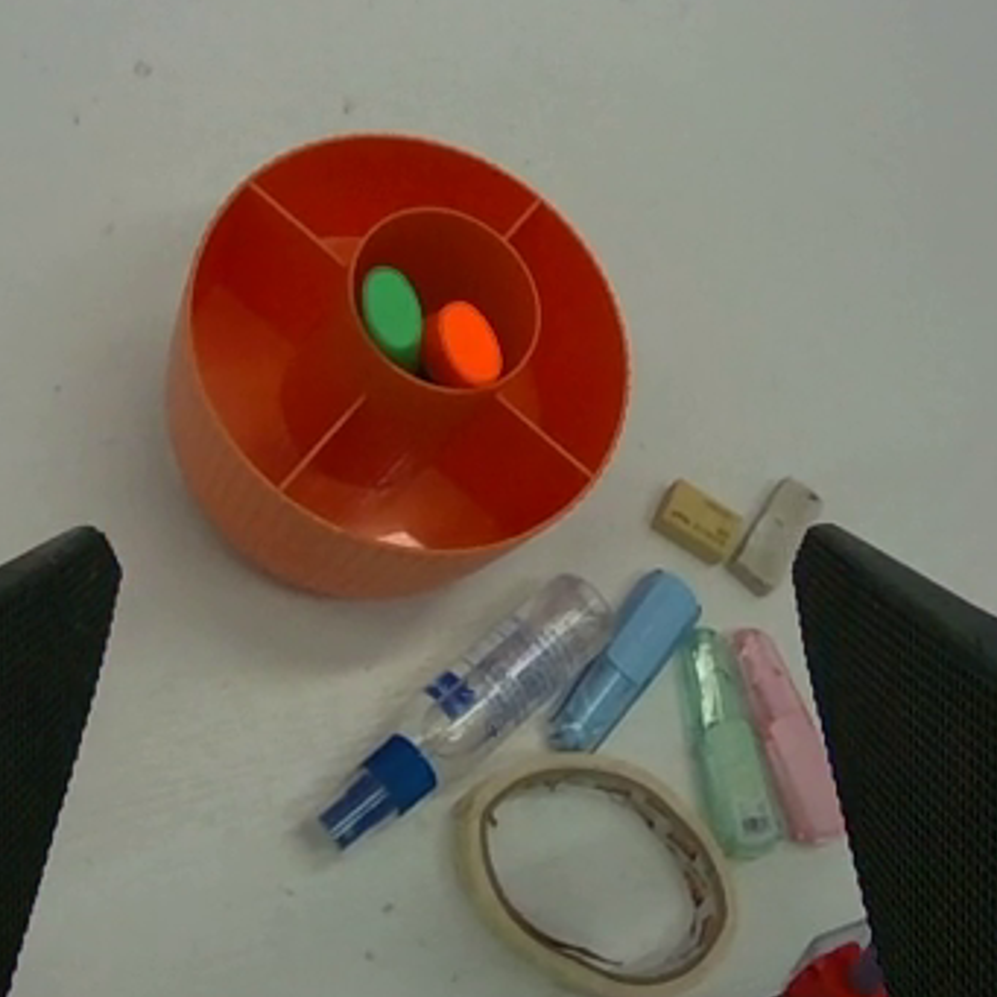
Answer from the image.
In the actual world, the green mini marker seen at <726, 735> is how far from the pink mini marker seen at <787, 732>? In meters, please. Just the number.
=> 0.027
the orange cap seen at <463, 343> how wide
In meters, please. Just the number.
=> 0.022
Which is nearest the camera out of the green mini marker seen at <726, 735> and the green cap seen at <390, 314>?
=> green cap
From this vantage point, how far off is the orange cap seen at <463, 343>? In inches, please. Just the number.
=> 13.1
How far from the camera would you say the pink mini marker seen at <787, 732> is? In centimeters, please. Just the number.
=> 44.7
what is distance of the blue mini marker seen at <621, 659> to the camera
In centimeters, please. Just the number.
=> 43.4
